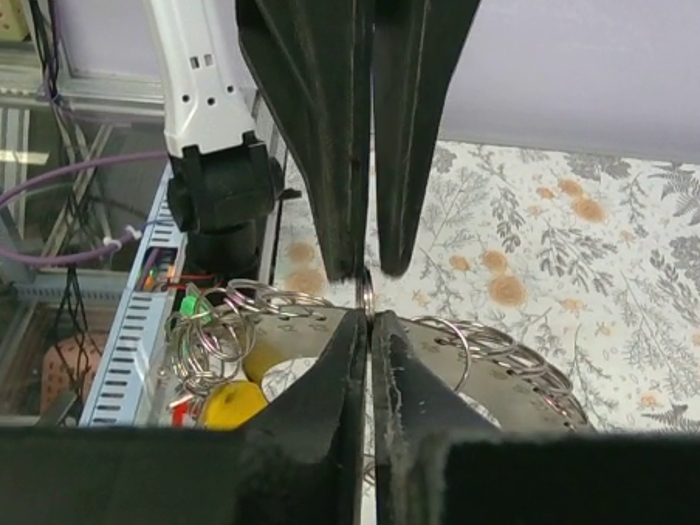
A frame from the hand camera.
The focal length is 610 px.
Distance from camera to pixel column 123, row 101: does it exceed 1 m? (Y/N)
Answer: N
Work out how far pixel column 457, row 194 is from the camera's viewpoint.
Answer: Roughly 0.695 m.
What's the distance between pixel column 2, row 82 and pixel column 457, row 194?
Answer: Straight line: 0.577 m.
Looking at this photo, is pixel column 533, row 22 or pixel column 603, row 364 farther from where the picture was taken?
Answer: That would be pixel column 533, row 22.
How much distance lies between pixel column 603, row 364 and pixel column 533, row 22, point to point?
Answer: That's roughly 0.420 m.
